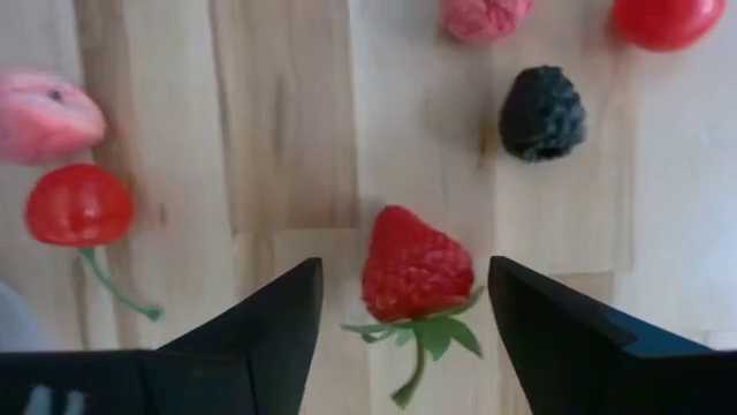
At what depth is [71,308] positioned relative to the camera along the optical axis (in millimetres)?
129

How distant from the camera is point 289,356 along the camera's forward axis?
0.251ft

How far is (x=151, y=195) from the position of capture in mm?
123

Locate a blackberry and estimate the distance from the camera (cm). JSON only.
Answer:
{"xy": [541, 112], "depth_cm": 10.1}

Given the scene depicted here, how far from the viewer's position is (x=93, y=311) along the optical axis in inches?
5.06

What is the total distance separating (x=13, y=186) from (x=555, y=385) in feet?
0.560

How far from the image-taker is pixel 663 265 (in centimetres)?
12.1

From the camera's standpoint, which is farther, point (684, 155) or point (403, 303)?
point (684, 155)

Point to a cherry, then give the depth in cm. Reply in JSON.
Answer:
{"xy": [78, 204], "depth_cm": 10.6}

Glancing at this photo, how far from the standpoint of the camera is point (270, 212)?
123mm

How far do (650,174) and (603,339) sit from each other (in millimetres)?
83

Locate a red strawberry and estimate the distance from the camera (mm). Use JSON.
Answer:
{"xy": [415, 268], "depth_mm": 97}

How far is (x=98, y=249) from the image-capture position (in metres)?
0.126

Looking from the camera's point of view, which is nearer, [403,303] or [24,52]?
[403,303]

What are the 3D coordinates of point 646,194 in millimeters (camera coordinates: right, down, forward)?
(86, -5, 119)

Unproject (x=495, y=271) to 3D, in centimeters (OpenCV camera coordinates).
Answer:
(3.2, 1.6, 10.0)

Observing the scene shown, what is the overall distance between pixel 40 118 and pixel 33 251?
5.2cm

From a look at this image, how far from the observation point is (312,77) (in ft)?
0.388
